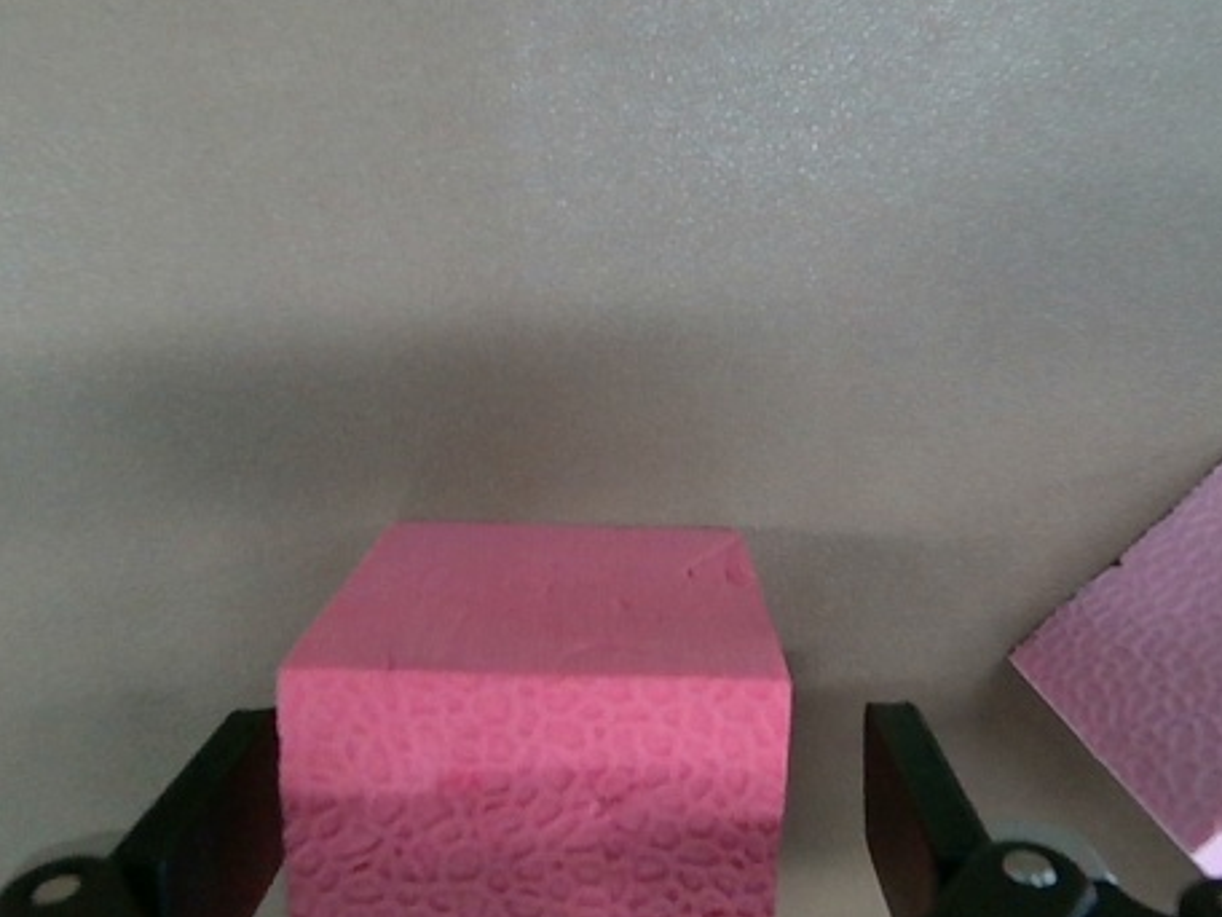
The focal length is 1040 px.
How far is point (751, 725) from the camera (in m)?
0.119
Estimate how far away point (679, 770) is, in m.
0.119
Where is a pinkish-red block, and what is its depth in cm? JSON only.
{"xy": [534, 717], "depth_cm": 11.9}
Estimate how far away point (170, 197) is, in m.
0.168
